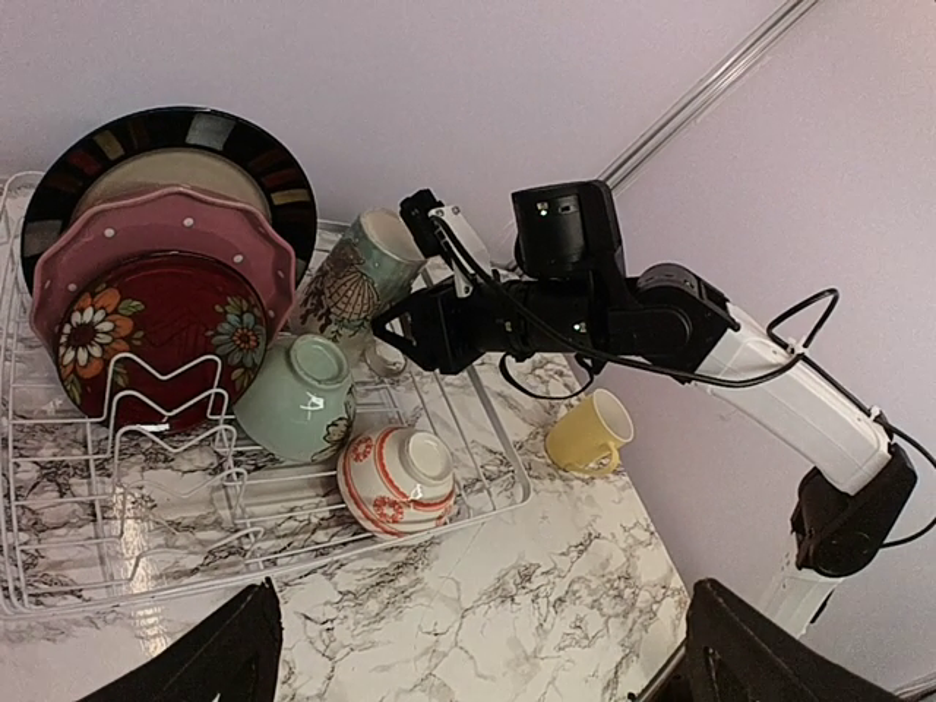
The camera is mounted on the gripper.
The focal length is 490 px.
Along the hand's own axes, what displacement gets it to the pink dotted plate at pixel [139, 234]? left 20.4 cm, up 5.5 cm and forward 18.8 cm
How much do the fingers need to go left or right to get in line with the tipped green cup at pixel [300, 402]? left 14.2 cm
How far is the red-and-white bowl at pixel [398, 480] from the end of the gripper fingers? 29.8 cm
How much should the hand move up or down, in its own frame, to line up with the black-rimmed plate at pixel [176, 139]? up 10.9 cm
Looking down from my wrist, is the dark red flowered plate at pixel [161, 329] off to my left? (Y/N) Y
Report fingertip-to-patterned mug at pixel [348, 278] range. 37.9 cm
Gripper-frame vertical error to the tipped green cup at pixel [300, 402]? down 9.9 cm
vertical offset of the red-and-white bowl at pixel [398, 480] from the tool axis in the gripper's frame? down 15.8 cm
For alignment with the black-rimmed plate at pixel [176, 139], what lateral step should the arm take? left 18.8 cm
